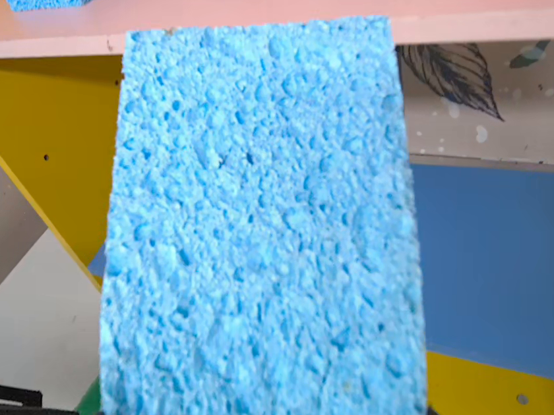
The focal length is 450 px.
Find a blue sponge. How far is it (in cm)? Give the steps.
Location: (264, 327)
Edge pixels: (102, 299), (421, 296)
Span in the image = sqrt((421 - 102)**2 + (299 - 296)**2) = 319 px
True span ~ 6.9 cm
Depth = focal length * true span / span in the image = 450 * 6.9 / 319 = 9.7 cm
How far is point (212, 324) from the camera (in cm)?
9.6
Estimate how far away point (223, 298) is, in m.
0.098
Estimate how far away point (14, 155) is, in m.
0.421
